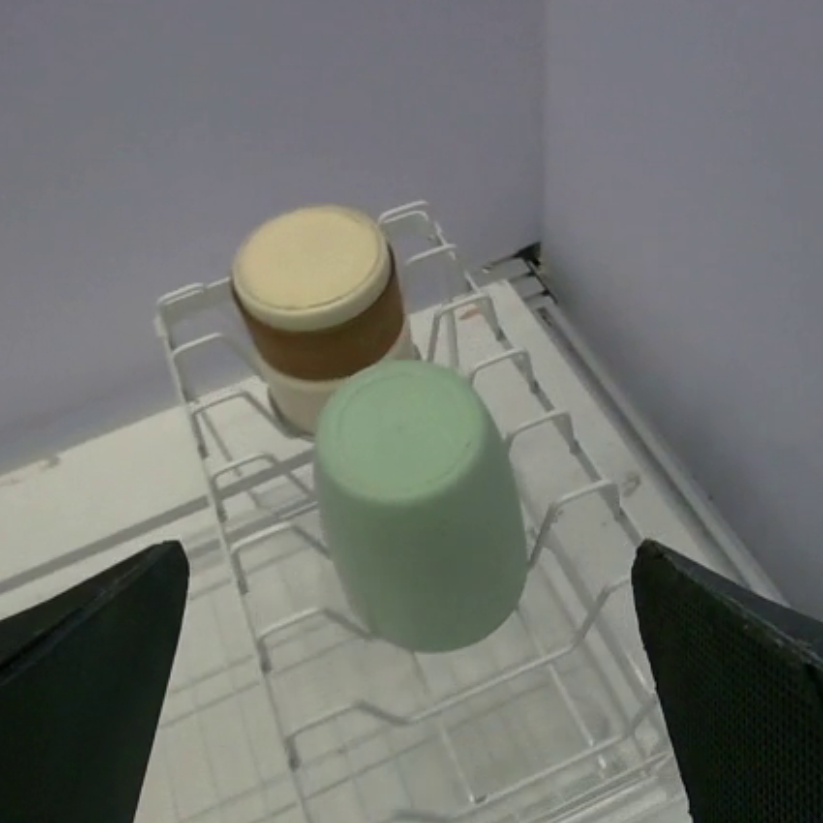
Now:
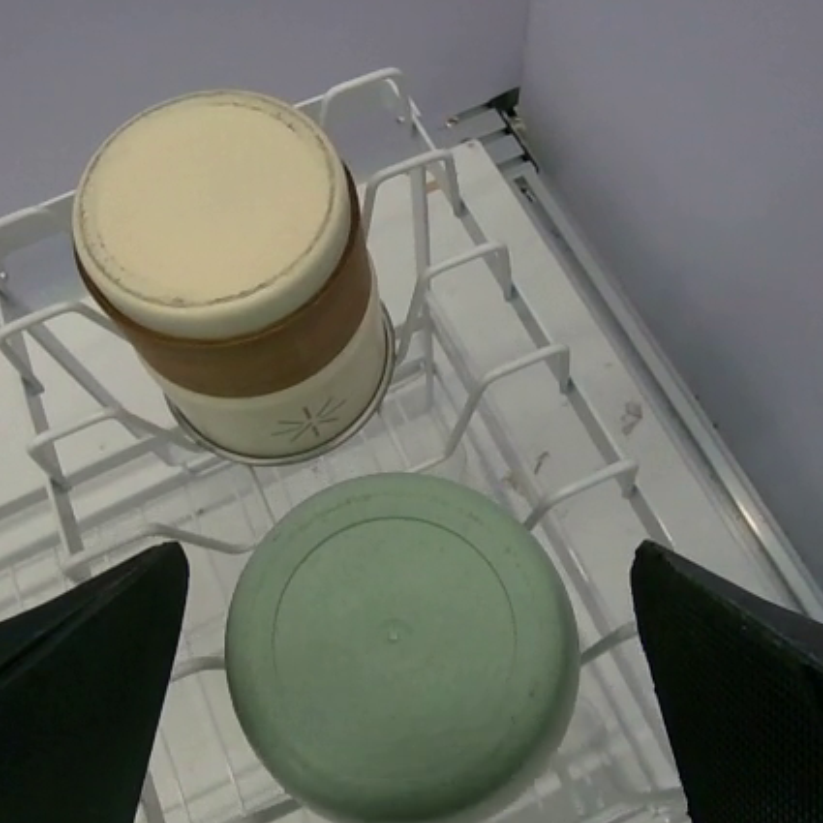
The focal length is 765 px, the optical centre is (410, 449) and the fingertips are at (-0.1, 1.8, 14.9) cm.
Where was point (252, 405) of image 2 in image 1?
[327, 388]
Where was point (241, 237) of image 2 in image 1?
[325, 275]
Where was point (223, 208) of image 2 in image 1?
[316, 261]
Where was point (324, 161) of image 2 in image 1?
[374, 238]
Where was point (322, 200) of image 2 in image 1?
[372, 257]
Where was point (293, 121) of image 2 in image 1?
[357, 217]
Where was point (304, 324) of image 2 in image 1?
[362, 325]
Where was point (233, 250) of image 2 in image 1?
[321, 282]
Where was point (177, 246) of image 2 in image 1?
[289, 280]
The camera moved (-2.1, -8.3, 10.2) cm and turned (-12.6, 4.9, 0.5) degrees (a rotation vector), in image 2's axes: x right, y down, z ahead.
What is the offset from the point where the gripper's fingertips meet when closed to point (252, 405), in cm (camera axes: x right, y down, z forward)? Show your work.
In image 1: (327, 388)
Lens distortion: small
Without the rotation = (327, 388) rotated by (12.6, -4.9, -0.5) degrees = (253, 212)
Parallax in y = 212 - 405 = -193 px
Pixels from centre = 212 - 449 = -237 px
Depth = (focal length · move down - pixels from centre · move ahead) / parallax = (765 · (-8.3) - (-237) · 10.2) / (-193) = (-6349.5 - (-2417.4)) / (-193) = -3932.1 / (-193) = 20.4 cm
Right of the camera = (x - centre x) · depth / focal length = (252 - 410) · 20.4 / 765 = -4.2 cm
Down from the camera = (y - centre y) · depth / focal length = (405 - 449) · 20.4 / 765 = -1.2 cm
From the fingertips = (right, down, depth) - fingertips = (-4.2, -1.2, 20.4) - (-0.1, 1.8, 14.9) = (-4.1, -3.0, 5.5) cm
Is that point where the fingertips would close? no
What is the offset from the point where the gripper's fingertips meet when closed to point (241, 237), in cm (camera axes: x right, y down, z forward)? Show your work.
In image 1: (325, 275)
Lens distortion: small
Without the rotation = (325, 275) rotated by (12.6, -4.9, -0.5) degrees = (246, 83)
Parallax in y = 83 - 237 = -154 px
Pixels from centre = 83 - 449 = -366 px
Depth = (focal length · move down - pixels from centre · move ahead) / parallax = (765 · (-8.3) - (-366) · 10.2) / (-154) = (-6349.5 - (-3733.2)) / (-154) = -2616.3 / (-154) = 17.0 cm
Right of the camera = (x - centre x) · depth / focal length = (241 - 410) · 17.0 / 765 = -3.8 cm
Down from the camera = (y - centre y) · depth / focal length = (237 - 449) · 17.0 / 765 = -4.7 cm
From the fingertips = (right, down, depth) - fingertips = (-3.8, -4.7, 17.0) - (-0.1, 1.8, 14.9) = (-3.7, -6.5, 2.1) cm
Is that point where the fingertips would close? no
